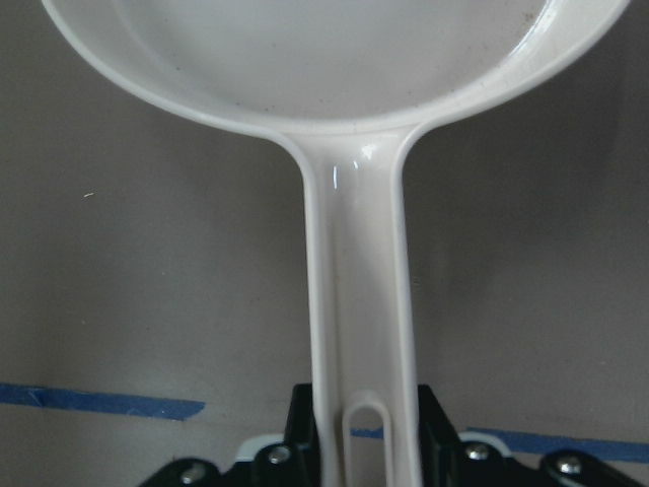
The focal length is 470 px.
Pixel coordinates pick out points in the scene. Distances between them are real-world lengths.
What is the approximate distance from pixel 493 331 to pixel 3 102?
0.838 ft

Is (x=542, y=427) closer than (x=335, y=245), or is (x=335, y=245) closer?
(x=335, y=245)

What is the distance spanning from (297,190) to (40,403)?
0.535 feet

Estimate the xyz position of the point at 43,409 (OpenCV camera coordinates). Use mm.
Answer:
(-138, 81, 229)

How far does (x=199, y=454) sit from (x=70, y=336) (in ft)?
0.277

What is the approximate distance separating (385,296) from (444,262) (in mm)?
81

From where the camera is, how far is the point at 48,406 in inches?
9.01

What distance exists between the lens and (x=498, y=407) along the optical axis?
228 millimetres

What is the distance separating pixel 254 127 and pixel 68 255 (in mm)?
110

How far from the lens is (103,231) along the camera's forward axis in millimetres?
223

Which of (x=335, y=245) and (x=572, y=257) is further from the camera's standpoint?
(x=572, y=257)

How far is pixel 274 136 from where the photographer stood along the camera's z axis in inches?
6.71

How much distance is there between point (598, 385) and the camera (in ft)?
0.747

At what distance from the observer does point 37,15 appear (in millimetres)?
217

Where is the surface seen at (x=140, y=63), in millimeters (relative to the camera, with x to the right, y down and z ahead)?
(-83, -81, 210)

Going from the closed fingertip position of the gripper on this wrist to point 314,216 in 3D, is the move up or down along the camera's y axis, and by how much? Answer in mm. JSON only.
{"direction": "up", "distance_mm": 66}

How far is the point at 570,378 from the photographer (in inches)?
8.96

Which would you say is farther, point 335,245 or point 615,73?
point 615,73

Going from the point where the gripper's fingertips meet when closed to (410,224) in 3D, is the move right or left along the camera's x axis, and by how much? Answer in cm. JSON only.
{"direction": "right", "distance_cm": 2.8}

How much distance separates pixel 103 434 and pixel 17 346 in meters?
0.060

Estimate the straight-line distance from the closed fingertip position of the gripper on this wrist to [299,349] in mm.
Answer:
71

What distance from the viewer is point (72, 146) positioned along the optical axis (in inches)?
8.70

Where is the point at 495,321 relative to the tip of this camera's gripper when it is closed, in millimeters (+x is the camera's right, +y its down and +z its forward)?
(69, -21, 66)

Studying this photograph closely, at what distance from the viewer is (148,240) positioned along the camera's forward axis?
0.734ft

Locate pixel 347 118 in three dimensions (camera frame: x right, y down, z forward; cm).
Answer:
(0.9, -5.7, 21.6)
